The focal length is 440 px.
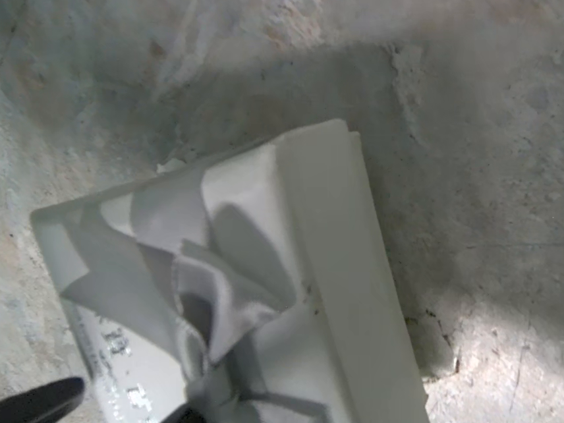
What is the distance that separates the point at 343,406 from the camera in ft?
0.299

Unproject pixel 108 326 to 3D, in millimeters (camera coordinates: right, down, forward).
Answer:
(-36, 24, 119)

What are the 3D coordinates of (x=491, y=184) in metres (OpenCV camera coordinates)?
(0.052, -0.006, 0.103)

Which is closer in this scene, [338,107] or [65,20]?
[338,107]

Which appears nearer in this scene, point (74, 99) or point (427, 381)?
point (427, 381)

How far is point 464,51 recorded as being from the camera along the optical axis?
10.0cm

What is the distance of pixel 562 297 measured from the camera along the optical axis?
9.8 cm

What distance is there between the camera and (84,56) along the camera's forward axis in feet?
0.542

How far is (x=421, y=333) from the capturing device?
0.121 metres

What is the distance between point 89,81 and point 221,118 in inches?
1.97

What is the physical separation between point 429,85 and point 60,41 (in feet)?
0.406

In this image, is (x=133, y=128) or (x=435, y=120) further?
(x=133, y=128)

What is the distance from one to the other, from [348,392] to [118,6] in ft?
0.417

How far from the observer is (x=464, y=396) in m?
0.118

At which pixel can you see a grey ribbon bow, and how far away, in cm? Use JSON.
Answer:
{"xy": [226, 335], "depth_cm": 9.4}

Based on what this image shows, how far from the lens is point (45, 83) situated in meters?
0.177

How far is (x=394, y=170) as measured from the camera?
116mm

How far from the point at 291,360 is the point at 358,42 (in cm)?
7.4
